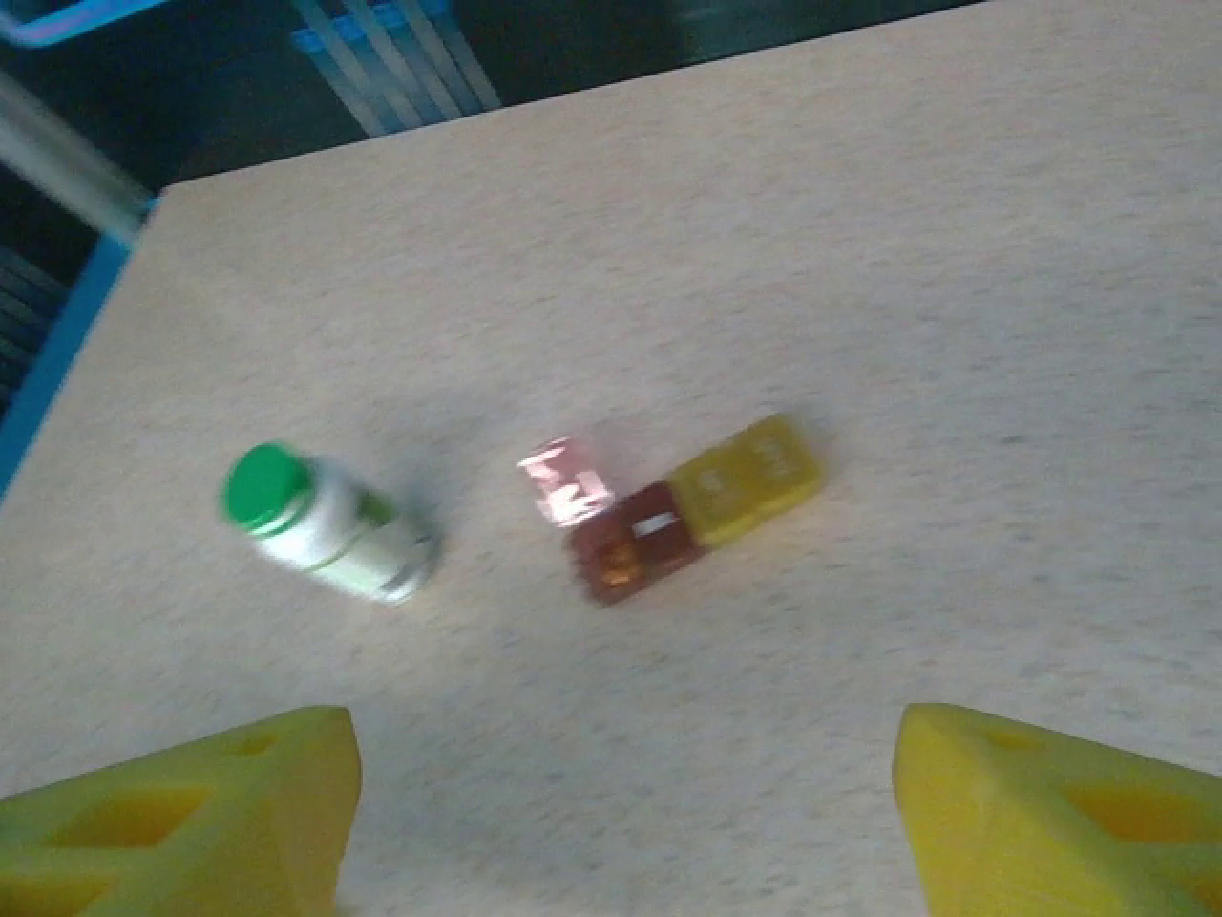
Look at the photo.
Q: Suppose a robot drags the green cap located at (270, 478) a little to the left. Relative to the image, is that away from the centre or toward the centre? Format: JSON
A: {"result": "away from the centre"}
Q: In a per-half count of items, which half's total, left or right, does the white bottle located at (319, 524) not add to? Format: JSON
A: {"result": "right"}
